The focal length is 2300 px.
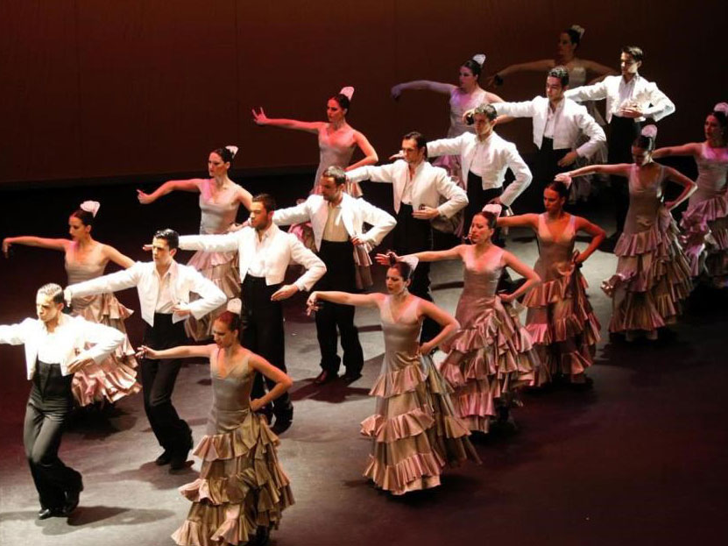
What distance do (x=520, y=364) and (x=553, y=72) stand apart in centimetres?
493

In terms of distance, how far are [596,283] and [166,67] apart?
22.2ft

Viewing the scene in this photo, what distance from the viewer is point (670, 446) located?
12.4 meters

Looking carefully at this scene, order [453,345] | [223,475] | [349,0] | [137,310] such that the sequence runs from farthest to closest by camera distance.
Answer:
1. [349,0]
2. [137,310]
3. [453,345]
4. [223,475]

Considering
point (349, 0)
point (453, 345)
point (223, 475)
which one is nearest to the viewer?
point (223, 475)

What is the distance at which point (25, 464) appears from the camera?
1242cm

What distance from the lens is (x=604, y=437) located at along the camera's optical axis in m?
12.7

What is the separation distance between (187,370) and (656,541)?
4.78 meters

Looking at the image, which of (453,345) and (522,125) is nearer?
(453,345)

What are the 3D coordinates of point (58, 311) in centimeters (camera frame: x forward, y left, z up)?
(1142, 152, -19)

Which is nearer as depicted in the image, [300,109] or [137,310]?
[137,310]

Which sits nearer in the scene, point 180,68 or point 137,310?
point 137,310

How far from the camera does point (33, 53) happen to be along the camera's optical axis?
2132cm

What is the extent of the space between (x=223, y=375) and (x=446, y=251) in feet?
7.77

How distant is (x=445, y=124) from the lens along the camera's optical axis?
23969 millimetres

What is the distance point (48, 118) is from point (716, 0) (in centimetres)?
744

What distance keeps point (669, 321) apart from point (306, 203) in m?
2.61

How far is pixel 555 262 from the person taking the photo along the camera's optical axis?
1385cm

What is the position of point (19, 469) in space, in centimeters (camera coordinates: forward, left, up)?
(1227, 184, -105)

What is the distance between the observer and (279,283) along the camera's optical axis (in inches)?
511

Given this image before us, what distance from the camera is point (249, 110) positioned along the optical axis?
900 inches

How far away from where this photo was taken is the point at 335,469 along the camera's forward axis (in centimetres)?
1213

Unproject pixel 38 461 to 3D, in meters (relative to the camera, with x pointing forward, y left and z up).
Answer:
(11.12, 1.58, -0.91)
